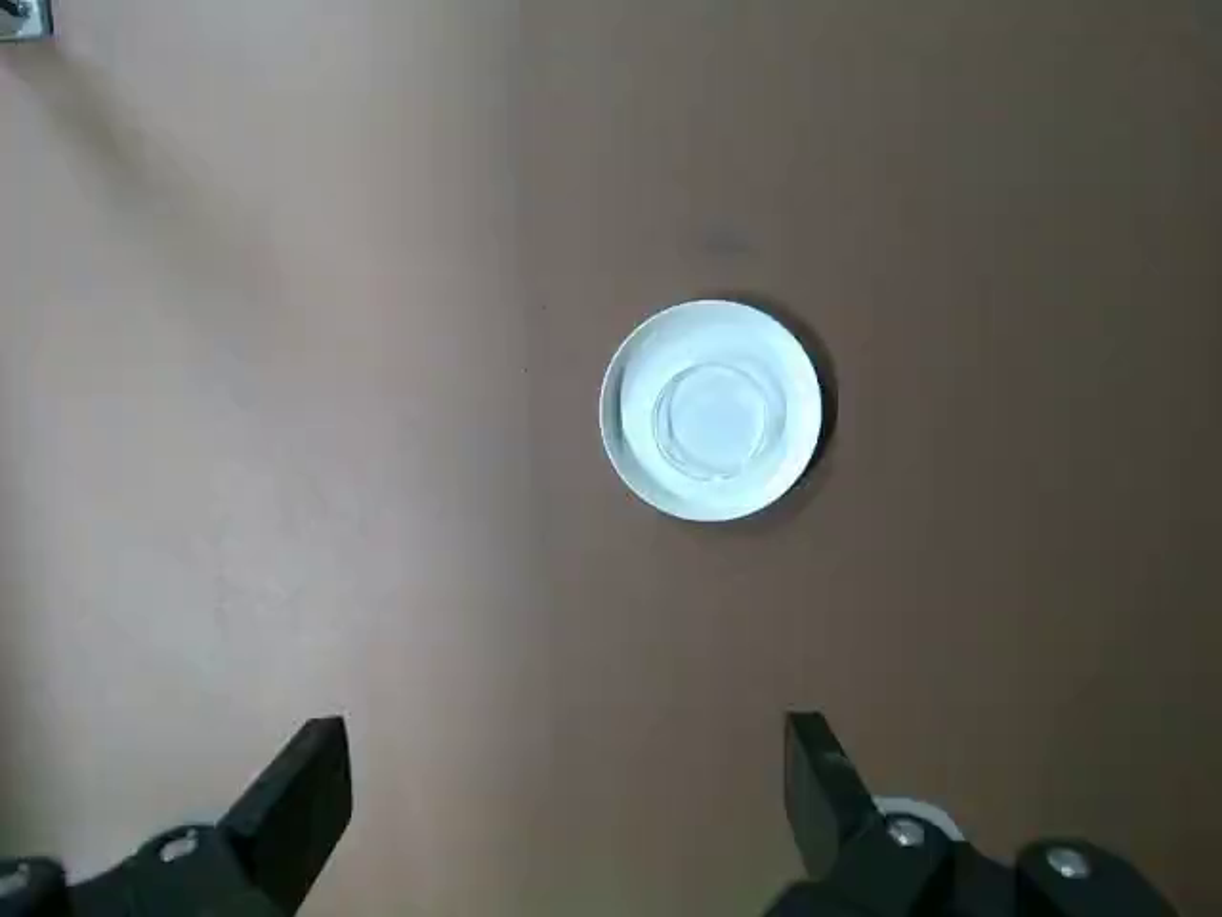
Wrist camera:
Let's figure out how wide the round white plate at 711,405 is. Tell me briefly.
Maybe 185 millimeters.

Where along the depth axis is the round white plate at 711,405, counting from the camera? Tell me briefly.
Looks like 632 millimeters.

